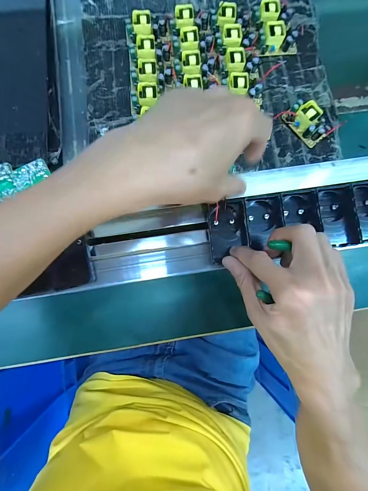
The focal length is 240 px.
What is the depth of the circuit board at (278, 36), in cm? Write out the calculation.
Edge pixels: (261, 38), (295, 39)
Real span ≈ 5.0 cm
Apparent span = sqrt((295 - 261)^2 + (39 - 38)^2) = 34 px
Depth = focal length * real span / apparent span = 240 * 5.0 / 34 = 35.3 cm
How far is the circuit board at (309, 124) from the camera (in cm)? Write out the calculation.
Edge pixels: (294, 106), (323, 139)
Real span ≈ 6.2 cm
Apparent span = sqrt((323 - 294)^2 + (139 - 106)^2) = 44 px
Depth = focal length * real span / apparent span = 240 * 6.2 / 44 = 33.8 cm
